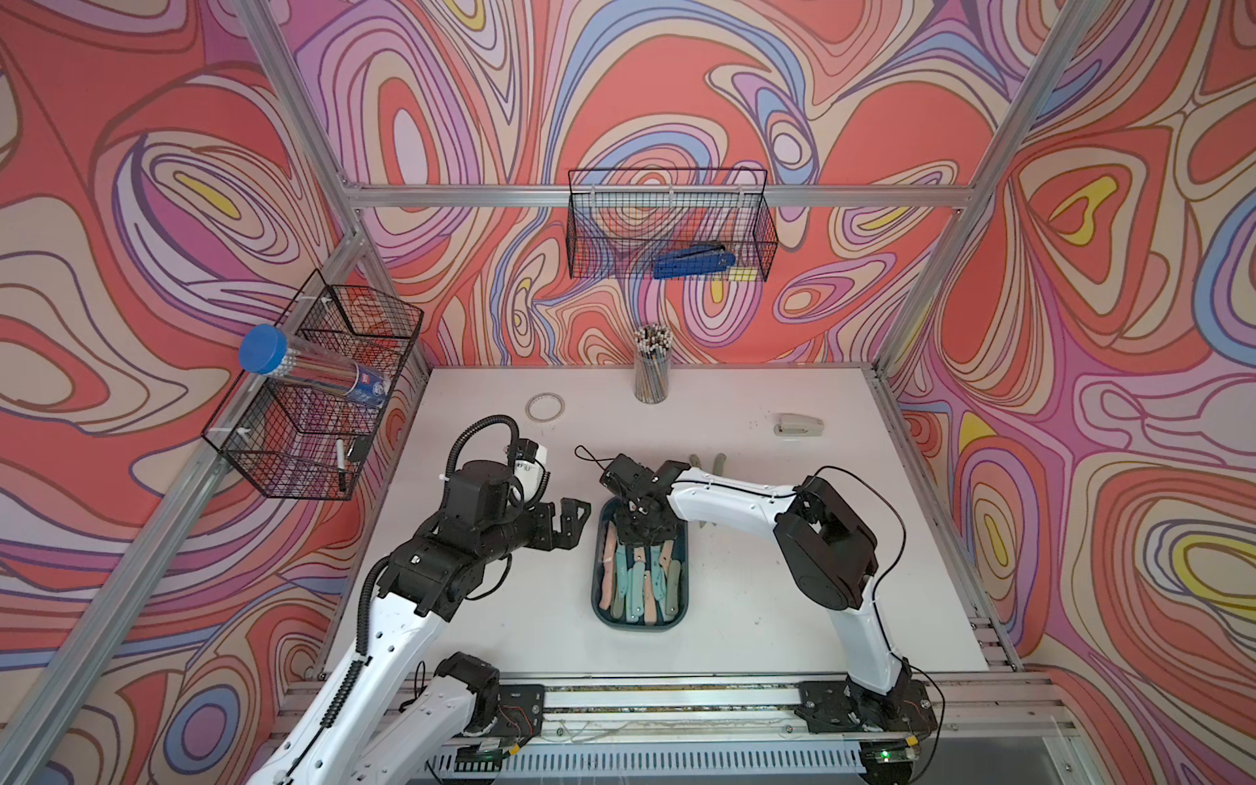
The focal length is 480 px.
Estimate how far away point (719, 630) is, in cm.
82.7
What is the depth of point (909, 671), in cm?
66.5
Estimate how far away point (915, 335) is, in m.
1.142
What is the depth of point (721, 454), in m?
1.054
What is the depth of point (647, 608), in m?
0.842
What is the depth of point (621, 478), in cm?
75.2
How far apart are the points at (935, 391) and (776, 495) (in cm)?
73.6
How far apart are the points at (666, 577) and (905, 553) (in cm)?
43.9
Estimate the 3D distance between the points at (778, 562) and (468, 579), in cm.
61.2
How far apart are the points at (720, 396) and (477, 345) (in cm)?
62.5
